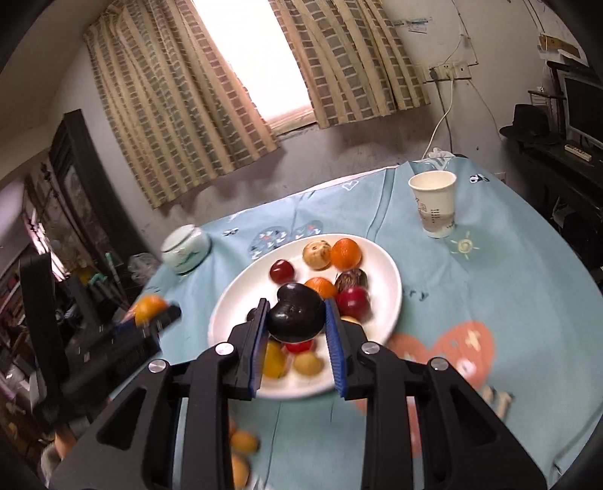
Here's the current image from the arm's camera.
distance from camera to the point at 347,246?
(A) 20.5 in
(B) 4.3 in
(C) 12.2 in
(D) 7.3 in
(C)
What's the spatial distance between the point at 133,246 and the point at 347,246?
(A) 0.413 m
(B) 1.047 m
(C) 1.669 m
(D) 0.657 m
(C)
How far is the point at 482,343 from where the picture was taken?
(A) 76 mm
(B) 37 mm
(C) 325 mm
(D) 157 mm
(D)
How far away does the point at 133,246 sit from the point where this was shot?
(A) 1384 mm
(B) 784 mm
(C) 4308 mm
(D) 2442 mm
(A)
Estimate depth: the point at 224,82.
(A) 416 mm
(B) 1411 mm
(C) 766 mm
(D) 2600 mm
(C)
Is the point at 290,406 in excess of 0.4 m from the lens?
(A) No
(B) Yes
(A)
